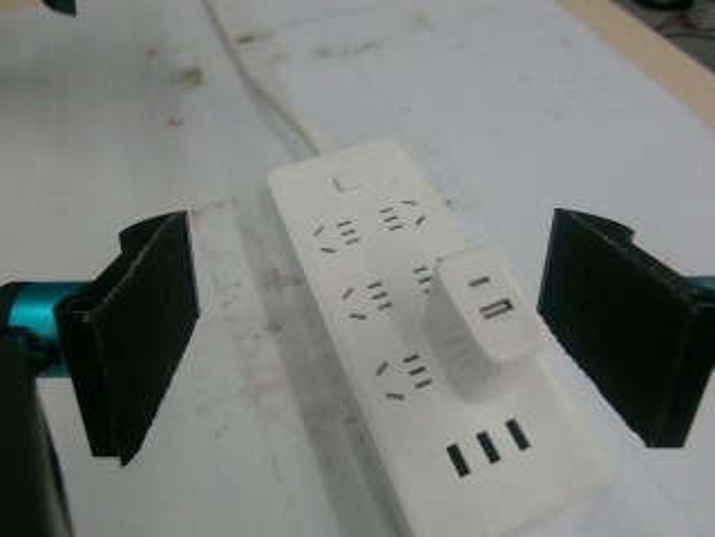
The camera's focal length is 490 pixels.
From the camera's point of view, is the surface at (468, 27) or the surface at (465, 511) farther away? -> surface at (468, 27)
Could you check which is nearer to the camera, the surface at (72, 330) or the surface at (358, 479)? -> surface at (72, 330)
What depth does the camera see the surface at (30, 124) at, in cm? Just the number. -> 35.2
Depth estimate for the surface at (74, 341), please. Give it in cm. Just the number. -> 7.0
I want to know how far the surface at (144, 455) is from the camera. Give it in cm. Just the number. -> 22.4
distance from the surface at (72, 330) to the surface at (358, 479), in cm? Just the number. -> 18.0
